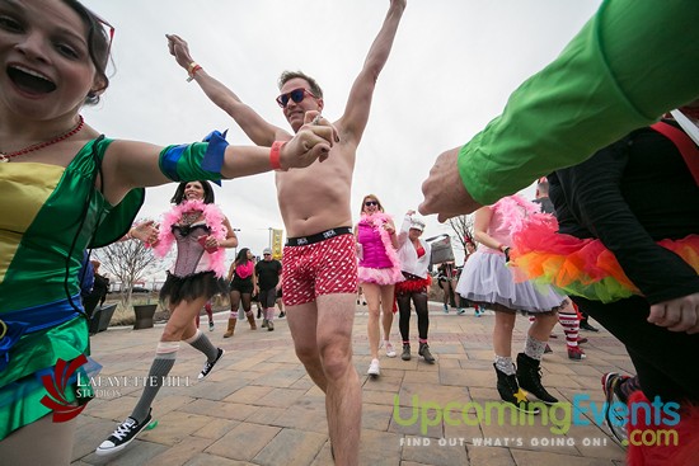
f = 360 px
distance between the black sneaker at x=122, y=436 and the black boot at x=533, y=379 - 1.69 metres
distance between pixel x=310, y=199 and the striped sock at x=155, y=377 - 1.01 metres
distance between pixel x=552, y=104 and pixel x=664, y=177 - 0.52 metres
